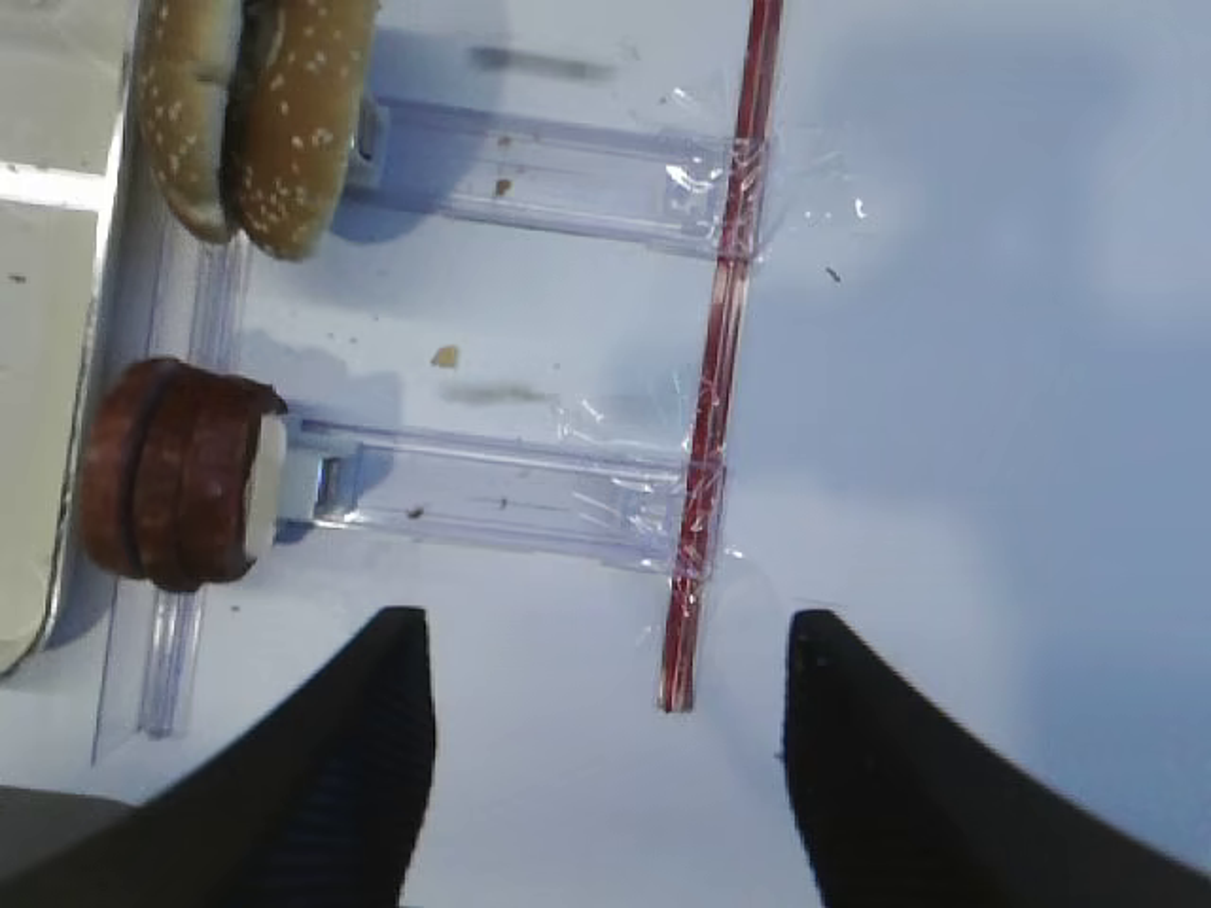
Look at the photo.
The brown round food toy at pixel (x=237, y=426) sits 251 millimeters from the camera.
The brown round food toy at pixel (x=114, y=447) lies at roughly 239 millimeters from the camera.
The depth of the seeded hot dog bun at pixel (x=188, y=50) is 212 millimeters.
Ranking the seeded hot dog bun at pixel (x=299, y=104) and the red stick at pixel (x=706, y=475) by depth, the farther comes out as the red stick.
